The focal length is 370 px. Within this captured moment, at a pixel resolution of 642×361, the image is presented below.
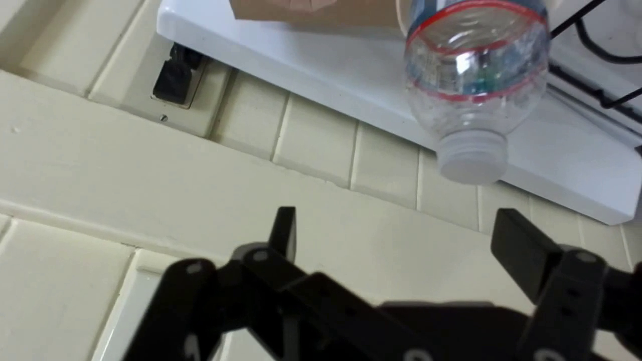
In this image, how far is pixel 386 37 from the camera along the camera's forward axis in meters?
0.363

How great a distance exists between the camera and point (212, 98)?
0.348 metres

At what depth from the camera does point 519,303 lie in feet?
1.261

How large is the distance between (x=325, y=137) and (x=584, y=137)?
331 millimetres

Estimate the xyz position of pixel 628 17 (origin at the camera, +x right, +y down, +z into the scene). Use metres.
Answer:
(0.285, -0.155, 0.345)

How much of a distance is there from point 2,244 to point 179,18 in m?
0.213

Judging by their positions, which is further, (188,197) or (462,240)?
(462,240)

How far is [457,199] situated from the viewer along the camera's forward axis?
42.4 cm

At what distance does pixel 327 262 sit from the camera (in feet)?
1.052

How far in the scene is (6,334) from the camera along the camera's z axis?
236mm

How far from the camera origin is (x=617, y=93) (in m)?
0.433

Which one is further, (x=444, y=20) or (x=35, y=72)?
(x=35, y=72)

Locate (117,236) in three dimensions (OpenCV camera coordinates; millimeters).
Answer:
(-153, 40, 273)

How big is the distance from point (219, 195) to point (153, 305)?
0.724 ft

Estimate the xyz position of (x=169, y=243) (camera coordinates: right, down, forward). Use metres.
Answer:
(-0.117, 0.047, 0.279)

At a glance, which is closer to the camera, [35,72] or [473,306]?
[473,306]

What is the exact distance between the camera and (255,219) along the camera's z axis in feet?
1.022

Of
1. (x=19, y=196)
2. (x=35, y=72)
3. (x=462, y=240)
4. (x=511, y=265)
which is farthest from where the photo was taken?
(x=462, y=240)

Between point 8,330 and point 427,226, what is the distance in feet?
1.131

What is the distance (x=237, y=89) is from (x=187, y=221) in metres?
0.151

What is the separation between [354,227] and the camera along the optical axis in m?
0.345

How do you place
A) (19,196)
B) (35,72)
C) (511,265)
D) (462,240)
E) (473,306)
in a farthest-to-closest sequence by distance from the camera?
(462,240)
(35,72)
(19,196)
(511,265)
(473,306)

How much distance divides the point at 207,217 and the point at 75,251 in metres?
0.094
